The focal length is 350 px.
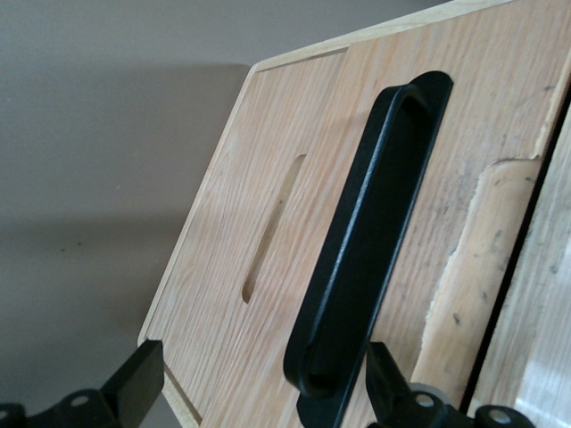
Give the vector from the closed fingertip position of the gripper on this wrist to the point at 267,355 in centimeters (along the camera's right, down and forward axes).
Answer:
(-0.1, 3.5, 5.7)

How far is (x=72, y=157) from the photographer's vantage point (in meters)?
0.299

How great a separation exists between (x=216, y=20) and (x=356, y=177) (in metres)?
0.283

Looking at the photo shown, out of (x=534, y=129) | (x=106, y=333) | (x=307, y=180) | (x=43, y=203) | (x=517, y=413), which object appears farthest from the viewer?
(x=106, y=333)

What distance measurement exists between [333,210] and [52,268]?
0.852ft

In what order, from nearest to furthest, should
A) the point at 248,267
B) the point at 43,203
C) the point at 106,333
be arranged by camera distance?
the point at 248,267, the point at 43,203, the point at 106,333

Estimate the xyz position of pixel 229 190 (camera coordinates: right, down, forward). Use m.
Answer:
(-0.056, -0.027, 0.331)

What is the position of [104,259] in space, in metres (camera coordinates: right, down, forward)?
(-0.177, 0.040, 0.332)

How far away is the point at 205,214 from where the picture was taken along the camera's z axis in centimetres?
35.0

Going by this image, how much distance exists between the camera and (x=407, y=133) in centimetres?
17.3

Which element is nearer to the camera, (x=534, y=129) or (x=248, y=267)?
(x=534, y=129)

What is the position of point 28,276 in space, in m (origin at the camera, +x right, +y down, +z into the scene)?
(-0.224, 0.050, 0.296)

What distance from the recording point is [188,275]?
335 millimetres

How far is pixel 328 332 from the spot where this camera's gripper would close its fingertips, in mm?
31

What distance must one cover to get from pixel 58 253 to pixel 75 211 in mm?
40

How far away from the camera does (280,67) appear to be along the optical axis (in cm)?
33.9

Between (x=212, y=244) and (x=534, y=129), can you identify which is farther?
(x=212, y=244)

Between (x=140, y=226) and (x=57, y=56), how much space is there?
16.0 centimetres

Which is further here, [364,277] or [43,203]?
[43,203]

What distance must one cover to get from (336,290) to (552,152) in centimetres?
10.7

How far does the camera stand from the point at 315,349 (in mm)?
156

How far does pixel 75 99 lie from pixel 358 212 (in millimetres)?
270

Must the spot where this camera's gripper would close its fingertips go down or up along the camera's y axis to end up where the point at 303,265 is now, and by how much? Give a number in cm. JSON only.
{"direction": "up", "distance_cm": 2.3}

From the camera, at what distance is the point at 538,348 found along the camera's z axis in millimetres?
127

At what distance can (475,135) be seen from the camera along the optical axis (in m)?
0.164

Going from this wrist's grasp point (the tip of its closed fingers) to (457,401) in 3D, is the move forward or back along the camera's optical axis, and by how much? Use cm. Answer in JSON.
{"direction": "back", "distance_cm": 2.4}

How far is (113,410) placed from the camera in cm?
10.4
